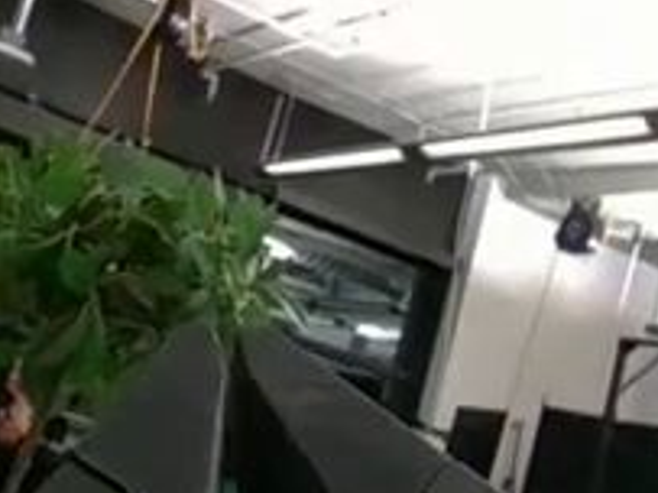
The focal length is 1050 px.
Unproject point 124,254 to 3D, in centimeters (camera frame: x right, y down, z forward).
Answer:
(-12.9, 0.5, 65.4)

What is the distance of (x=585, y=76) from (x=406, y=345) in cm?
153.1

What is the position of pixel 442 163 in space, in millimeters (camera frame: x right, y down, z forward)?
(493, -383, 4991)

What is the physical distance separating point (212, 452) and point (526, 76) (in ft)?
14.737

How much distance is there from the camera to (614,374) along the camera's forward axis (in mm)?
5239

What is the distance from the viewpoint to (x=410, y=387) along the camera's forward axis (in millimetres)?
5110

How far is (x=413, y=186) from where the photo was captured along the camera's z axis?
206.03 inches

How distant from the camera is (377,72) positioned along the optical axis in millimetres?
4716

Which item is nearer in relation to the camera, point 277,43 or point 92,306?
point 92,306

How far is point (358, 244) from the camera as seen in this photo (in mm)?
5103

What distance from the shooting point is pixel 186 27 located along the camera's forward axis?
4.694m

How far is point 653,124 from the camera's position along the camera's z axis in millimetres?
3944

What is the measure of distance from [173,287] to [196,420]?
57.8 cm

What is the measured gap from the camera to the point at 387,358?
16.677 ft

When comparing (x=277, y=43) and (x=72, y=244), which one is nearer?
(x=72, y=244)

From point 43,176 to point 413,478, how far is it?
61.9 centimetres

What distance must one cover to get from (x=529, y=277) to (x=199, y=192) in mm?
4581

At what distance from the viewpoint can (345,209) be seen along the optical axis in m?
5.092

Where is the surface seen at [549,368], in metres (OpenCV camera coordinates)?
(0.982, 0.553, 5.140)

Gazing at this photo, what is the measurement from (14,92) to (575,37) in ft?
7.803
